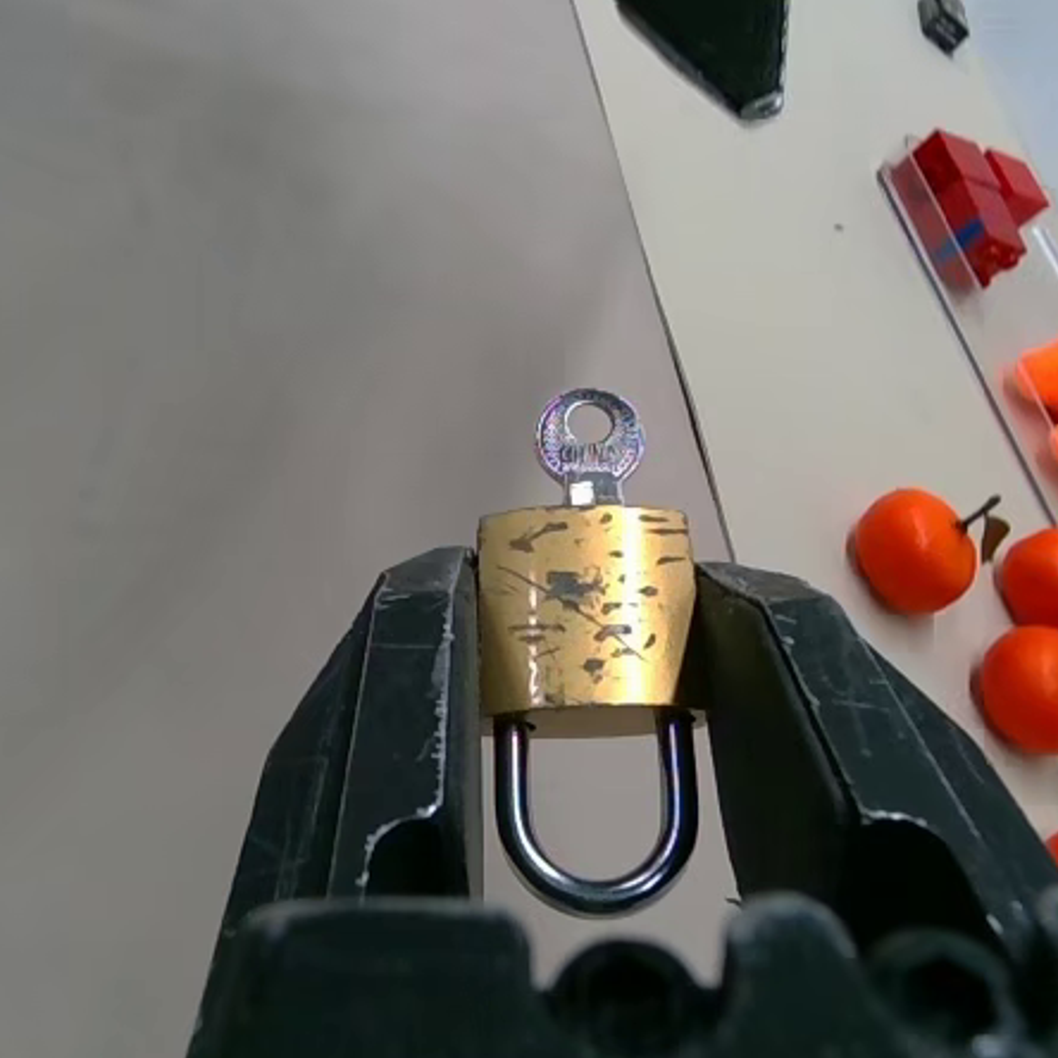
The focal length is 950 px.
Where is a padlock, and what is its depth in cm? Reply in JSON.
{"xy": [587, 580], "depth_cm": 9.7}
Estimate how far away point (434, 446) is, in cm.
24.5
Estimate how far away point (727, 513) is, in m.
0.29
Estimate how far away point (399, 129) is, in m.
0.29
